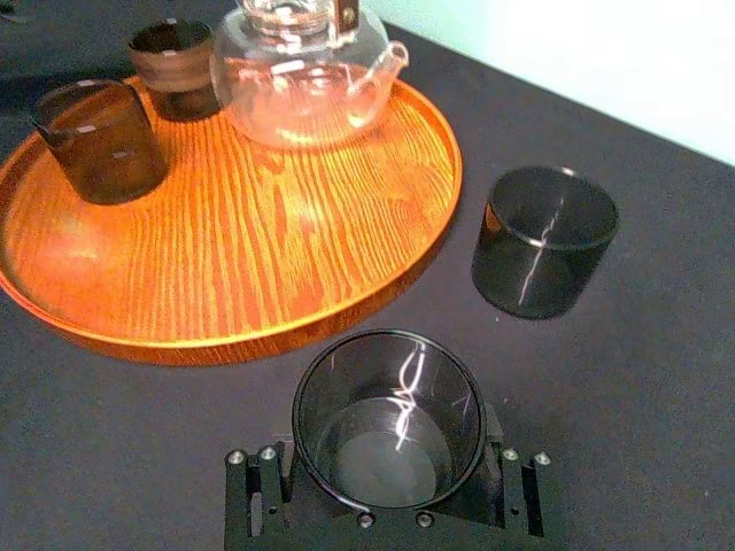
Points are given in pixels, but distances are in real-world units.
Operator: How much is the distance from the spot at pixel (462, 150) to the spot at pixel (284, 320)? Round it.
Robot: 21 centimetres
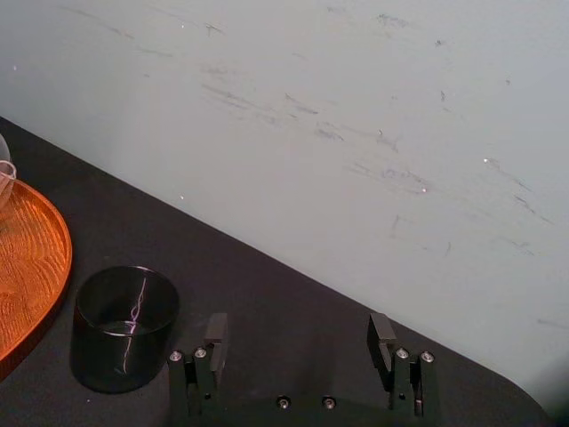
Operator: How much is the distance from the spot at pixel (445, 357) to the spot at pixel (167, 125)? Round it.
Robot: 43 centimetres
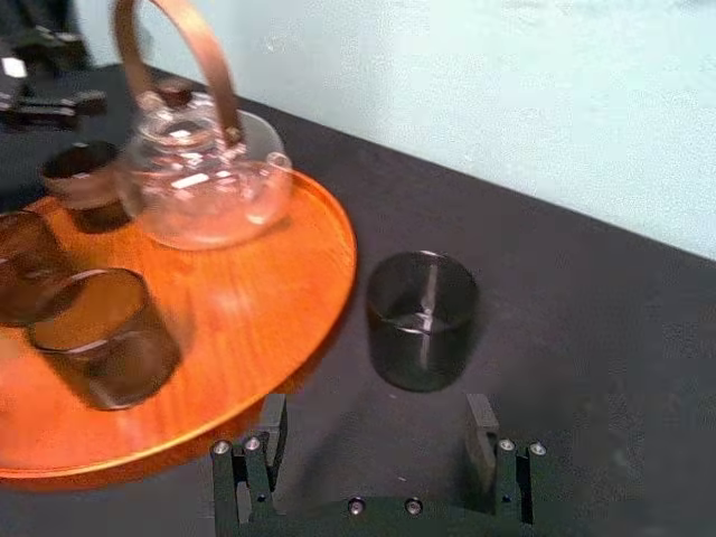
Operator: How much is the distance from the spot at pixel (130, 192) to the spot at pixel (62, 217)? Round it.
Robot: 13 centimetres
